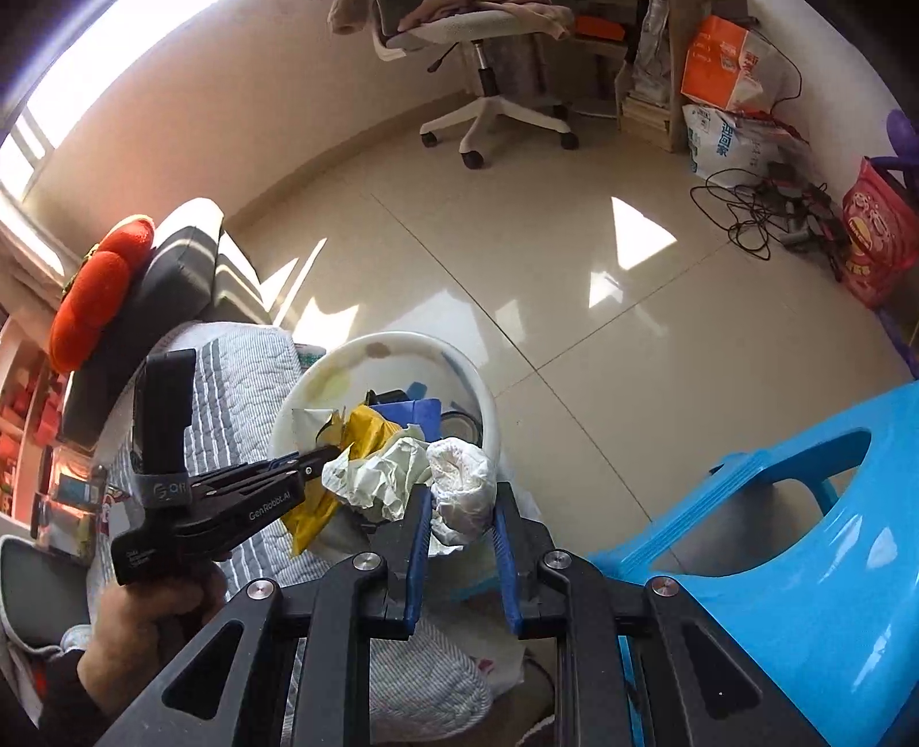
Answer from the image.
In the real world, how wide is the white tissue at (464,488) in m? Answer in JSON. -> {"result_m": 0.02}
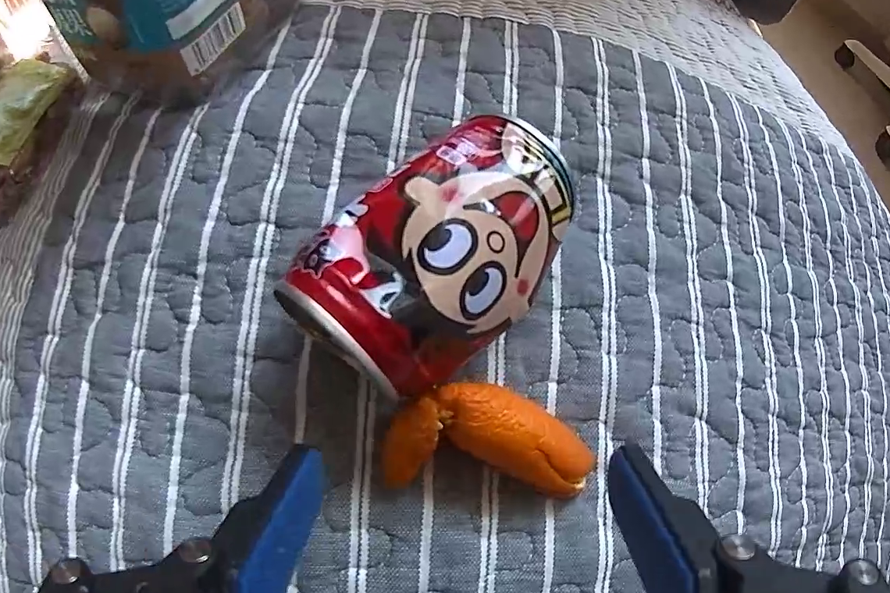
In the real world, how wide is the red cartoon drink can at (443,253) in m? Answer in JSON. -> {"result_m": 0.05}
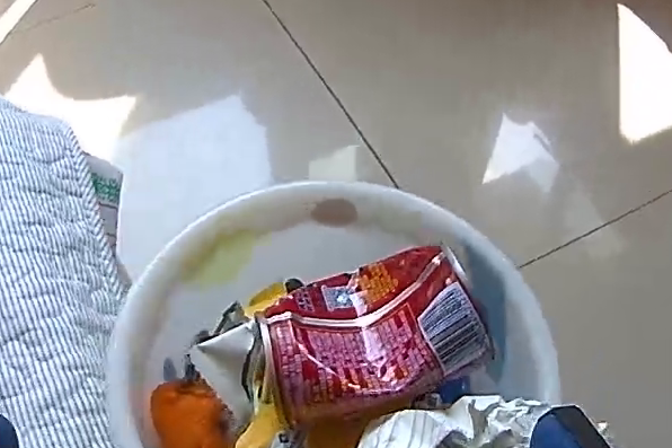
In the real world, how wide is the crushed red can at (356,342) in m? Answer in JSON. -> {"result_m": 0.08}
